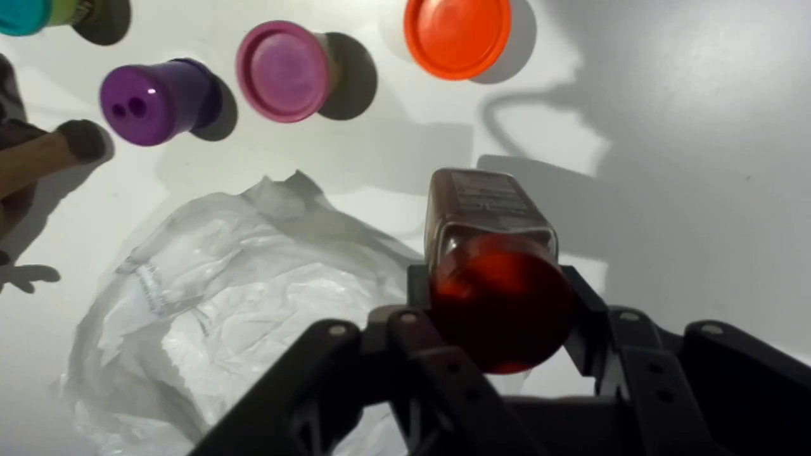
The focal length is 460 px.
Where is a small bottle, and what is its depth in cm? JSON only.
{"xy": [502, 303], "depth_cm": 13.7}
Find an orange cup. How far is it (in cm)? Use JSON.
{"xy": [457, 29], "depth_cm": 22.1}
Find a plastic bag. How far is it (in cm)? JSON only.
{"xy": [260, 263], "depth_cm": 33.3}
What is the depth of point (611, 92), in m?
0.27
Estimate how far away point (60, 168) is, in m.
0.32
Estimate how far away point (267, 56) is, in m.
0.24
